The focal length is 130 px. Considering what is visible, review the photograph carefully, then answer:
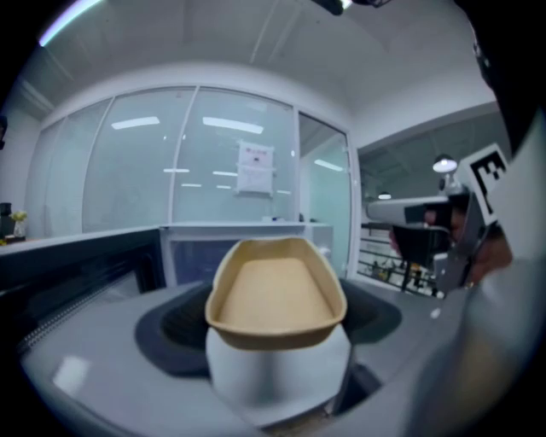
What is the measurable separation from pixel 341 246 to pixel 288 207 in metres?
1.059

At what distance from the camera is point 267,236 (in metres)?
0.289

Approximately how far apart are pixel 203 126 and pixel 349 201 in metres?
1.849

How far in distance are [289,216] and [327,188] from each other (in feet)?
3.350

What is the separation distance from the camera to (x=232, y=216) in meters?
1.015

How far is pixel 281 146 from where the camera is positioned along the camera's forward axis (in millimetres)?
1157

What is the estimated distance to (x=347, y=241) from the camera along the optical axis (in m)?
1.595

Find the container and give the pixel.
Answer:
(275, 294)

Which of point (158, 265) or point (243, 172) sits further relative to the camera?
point (243, 172)

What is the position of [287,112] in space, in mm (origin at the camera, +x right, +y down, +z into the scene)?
(139, -1180, 1180)

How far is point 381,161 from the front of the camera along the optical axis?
3413 mm

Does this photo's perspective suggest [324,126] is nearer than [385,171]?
Yes

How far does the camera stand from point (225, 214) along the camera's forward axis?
3.261 feet

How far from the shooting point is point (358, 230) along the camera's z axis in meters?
1.592

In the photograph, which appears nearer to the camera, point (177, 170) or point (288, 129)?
point (177, 170)

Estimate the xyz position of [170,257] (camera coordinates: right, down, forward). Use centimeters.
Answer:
(-21.2, 7.8, 21.5)

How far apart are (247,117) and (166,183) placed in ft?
3.071

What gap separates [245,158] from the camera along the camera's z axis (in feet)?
3.385
